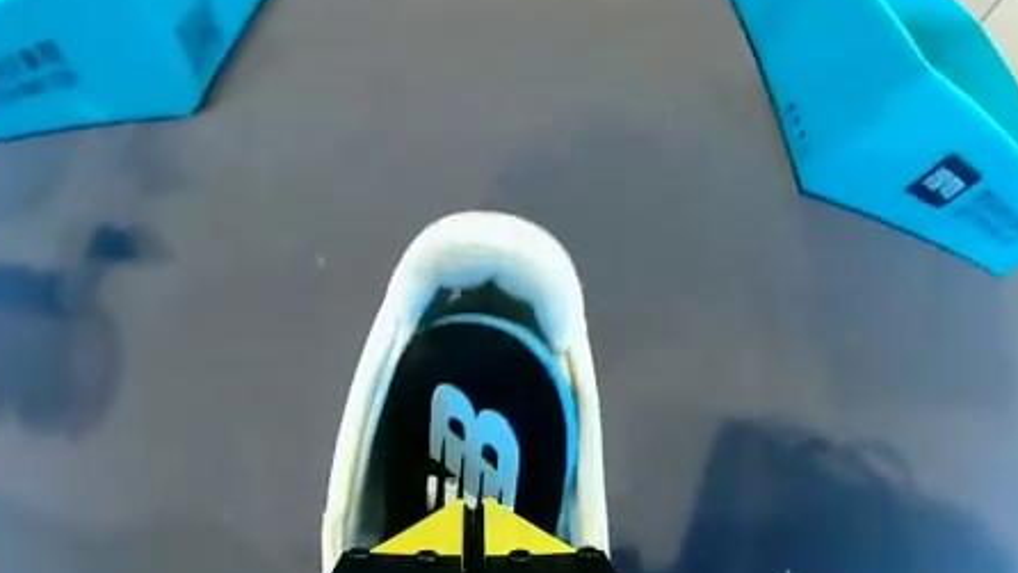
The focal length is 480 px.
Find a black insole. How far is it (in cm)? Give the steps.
Position in the image: (471, 357)
Opposite edges: (377, 429), (569, 429)
Size in the image = 569 - 377 = 192 px
Real size ≈ 5.3 cm
Depth = focal length × real size / size in the image = 480 × 5.3 / 192 = 13.2 cm
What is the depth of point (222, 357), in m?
0.212
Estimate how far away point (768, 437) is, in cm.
21.9
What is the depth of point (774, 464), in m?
0.215
